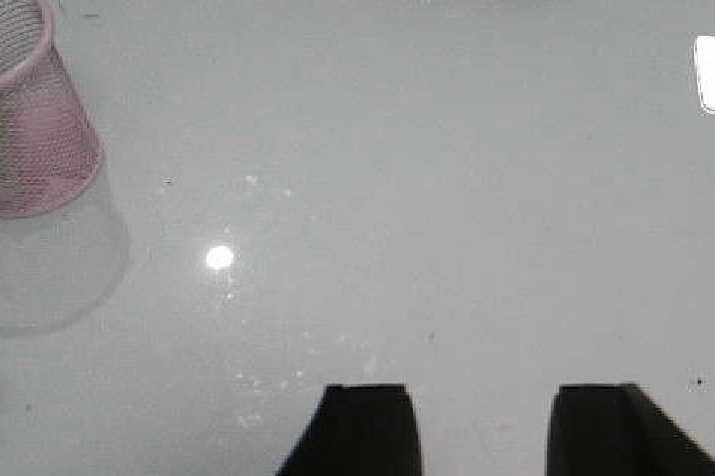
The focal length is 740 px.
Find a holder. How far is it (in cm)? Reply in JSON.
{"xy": [35, 102], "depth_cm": 37.0}
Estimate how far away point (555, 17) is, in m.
0.564
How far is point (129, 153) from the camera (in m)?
0.450
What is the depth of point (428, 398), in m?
0.386
